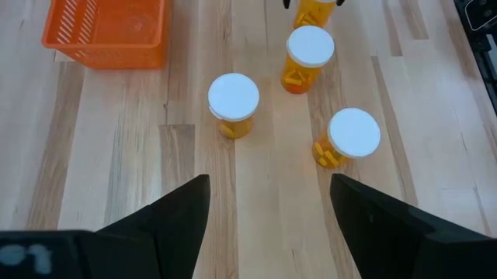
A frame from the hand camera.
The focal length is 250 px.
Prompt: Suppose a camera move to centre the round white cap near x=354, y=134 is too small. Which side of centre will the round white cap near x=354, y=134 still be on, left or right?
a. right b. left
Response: a. right

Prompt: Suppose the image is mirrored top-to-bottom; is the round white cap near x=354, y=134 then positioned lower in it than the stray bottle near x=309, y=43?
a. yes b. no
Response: b. no

